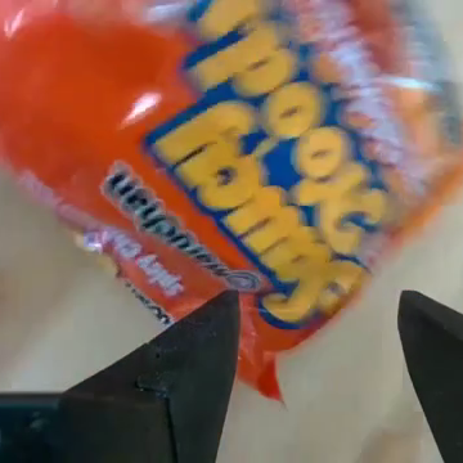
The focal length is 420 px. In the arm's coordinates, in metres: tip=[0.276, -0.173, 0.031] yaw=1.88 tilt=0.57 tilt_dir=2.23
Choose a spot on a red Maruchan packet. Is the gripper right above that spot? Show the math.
Red Maruchan packet: pixel (234, 133)
Spot straight below the gripper: (302, 299)
Error right in the picture ≈ -0.020 m
Error up in the picture ≈ 0.044 m
Picture right, in the arm's axes = (cos(yaw), sin(yaw)) = (cos(1.88), sin(1.88)) = (-0.304, 0.953)
Picture up, in the arm's axes = (-sin(yaw), cos(yaw)) = (-0.953, -0.304)
Move = error right × picture right + error up × picture up = -0.020 × (-0.304, 0.953) + 0.044 × (-0.953, -0.304) = (-0.036, -0.032) m
Target = tip + move = (0.276, -0.173) + (-0.036, -0.032) = (0.240, -0.205) m
Distance to move = √((-0.036)² + (-0.032)²) = 0.048 m
Lined up (within 0.02 m)? 0.048 ≥ 0.02, so no
